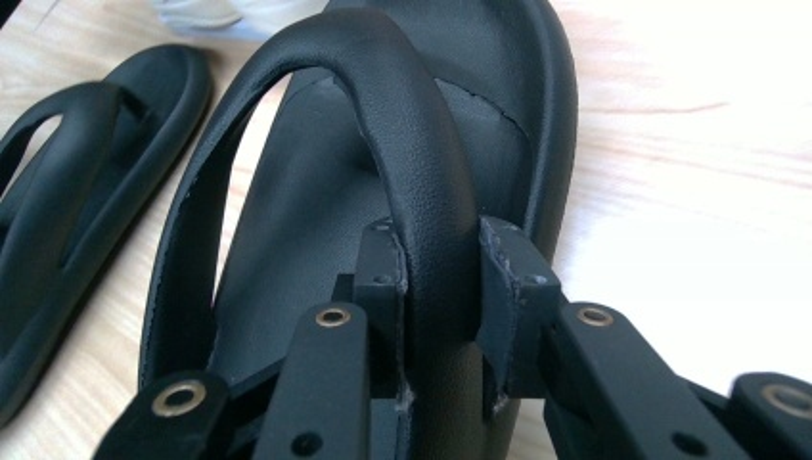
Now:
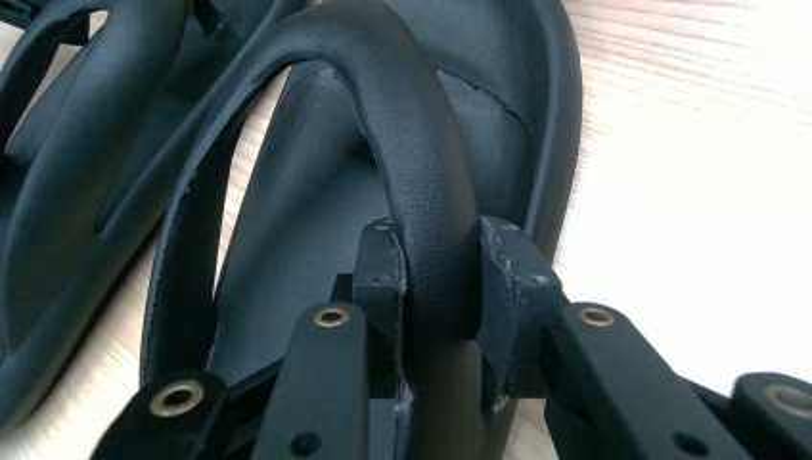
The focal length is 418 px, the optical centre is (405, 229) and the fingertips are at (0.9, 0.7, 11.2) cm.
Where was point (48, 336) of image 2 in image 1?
[29, 346]
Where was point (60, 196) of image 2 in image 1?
[33, 241]
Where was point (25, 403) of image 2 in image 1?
[10, 404]
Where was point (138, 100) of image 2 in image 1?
[87, 172]
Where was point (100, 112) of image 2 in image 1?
[62, 177]
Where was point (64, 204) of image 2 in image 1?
[36, 247]
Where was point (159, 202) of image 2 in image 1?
[108, 243]
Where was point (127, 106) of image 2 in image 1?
[79, 177]
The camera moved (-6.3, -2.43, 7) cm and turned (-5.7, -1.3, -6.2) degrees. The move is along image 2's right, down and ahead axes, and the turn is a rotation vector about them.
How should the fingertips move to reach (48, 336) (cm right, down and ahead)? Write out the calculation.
Same point in image 1: (29, 346)
Lens distortion: small
Without the rotation = (29, 346) rotated by (5.7, 1.3, 6.2) degrees = (44, 262)
Disparity in y = 262 − 336 = -74 px
Pixels from centre = 262 − 229 = 33 px
Depth = (focal length × move down − pixels from centre × move ahead) / disparity = (418 × (-2.43) − 33 × 7) / (-74) = (-1015.74 − 231) / (-74) = -1246.74 / (-74) = 16.8 cm
Right of the camera ≈ -14.5 cm
Down from the camera ≈ 4.4 cm
From the fingertips = (right, down, depth) − fingertips = (-14.5, 4.4, 16.8) − (0.9, 0.7, 11.2) = (-15.4, 3.7, 5.6) cm
If I closed now, would that point be between the fingertips? no
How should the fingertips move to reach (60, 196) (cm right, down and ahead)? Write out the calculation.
Same point in image 1: (33, 241)
Lens distortion: small
Without the rotation = (33, 241) rotated by (5.7, 1.3, 6.2) degrees = (50, 160)
Disparity in y = 160 − 196 = -36 px
Pixels from centre = 160 − 229 = -69 px
Depth = (focal length × move down − pixels from centre × move ahead) / disparity = (418 × (-2.43) − (-69) × 7) / (-36) = (-1015.74 − (-483)) / (-36) = -532.74 / (-36) = 14.8 cm
Right of the camera = (x − centre x) × depth / focal length = (60 − 405) × 14.8 / 418 = -12.2 cm
Down from the camera = (y − centre y) × depth / focal length = (196 − 229) × 14.8 / 418 = -1.2 cm
From the fingertips = (right, down, depth) − fingertips = (-12.2, -1.2, 14.8) − (0.9, 0.7, 11.2) = (-13.1, -1.9, 3.6) cm
If I closed now, would that point be between the fingertips? no
